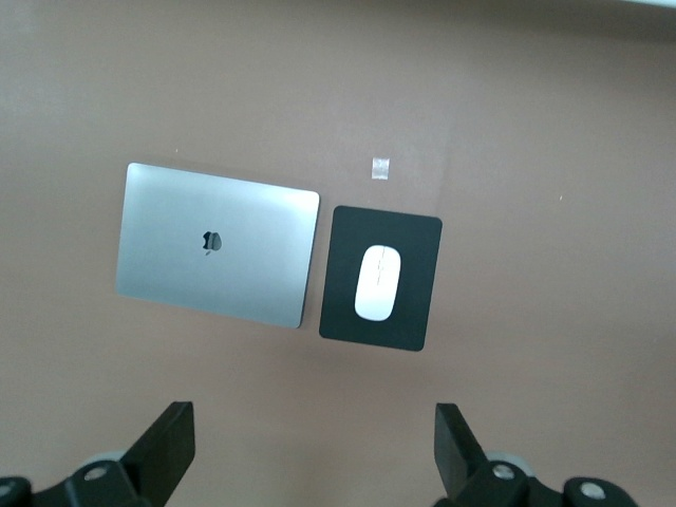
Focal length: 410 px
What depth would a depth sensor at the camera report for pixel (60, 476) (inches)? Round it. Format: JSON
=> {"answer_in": 28}
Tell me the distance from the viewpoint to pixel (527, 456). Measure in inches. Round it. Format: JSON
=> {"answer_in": 25}
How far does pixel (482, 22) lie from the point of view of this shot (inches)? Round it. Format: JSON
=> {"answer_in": 22}
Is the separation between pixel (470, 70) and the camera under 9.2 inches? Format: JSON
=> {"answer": false}
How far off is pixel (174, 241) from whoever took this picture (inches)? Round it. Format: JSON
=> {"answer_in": 25}
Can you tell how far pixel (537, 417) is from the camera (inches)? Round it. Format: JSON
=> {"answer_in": 25}
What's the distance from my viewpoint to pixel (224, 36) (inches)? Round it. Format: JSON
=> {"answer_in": 23}
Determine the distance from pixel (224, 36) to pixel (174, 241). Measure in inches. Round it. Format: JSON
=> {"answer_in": 12}
